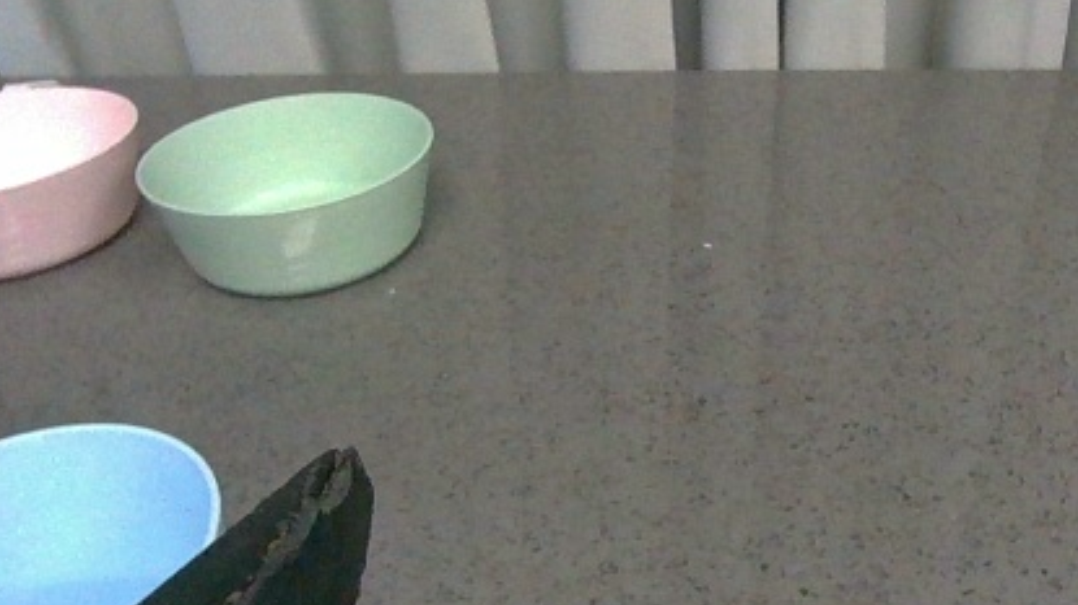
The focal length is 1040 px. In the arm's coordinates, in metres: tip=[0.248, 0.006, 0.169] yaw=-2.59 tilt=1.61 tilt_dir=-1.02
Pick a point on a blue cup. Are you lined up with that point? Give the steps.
Blue cup: at (1, 575)
Where the gripper would land if it went straight down: below the image
Gap right in the image ≈ -0.157 m
Gap up in the image ≈ 0.085 m
Image right, in the arm's axes = (cos(yaw), sin(yaw)) = (cos(-2.59), sin(-2.59)) = (-0.852, -0.524)
Image up, in the arm's axes = (-sin(yaw), cos(yaw)) = (0.524, -0.852)
Move = gap right × image right + gap up × image up = -0.157 × (-0.852, -0.524) + 0.085 × (0.524, -0.852) = (0.178, 0.010) m
New position = tip + move = (0.248, 0.006) + (0.178, 0.010) = (0.426, 0.016) m
Distance to move = √(0.178² + 0.010²) = 0.178 m
Lined up (within 0.02 m)? 0.178 ≥ 0.02, so no
